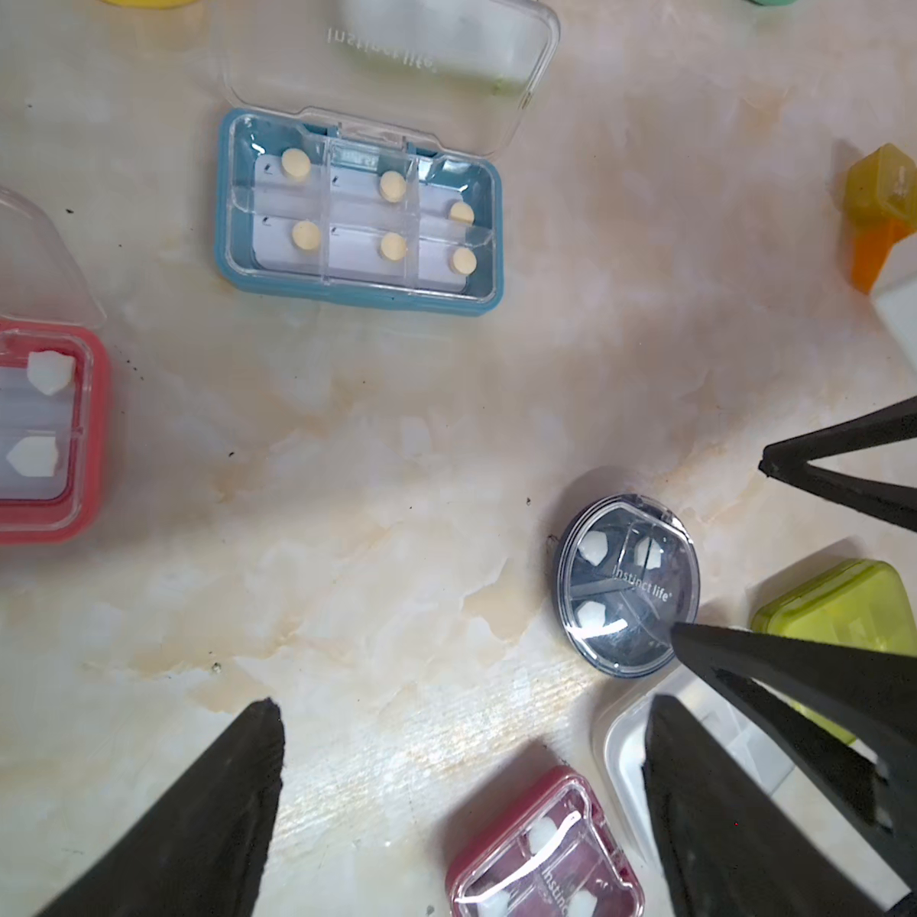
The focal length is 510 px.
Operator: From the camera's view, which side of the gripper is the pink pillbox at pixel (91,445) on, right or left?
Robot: left
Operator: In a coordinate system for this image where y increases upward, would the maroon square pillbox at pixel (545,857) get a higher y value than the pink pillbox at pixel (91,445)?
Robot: no
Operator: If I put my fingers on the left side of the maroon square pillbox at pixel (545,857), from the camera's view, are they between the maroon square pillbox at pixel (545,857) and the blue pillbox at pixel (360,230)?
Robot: yes
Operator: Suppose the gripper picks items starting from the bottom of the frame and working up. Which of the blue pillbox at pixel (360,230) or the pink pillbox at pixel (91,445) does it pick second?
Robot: the blue pillbox
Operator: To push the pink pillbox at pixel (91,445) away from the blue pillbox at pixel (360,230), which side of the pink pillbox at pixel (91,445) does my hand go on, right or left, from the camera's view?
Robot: right
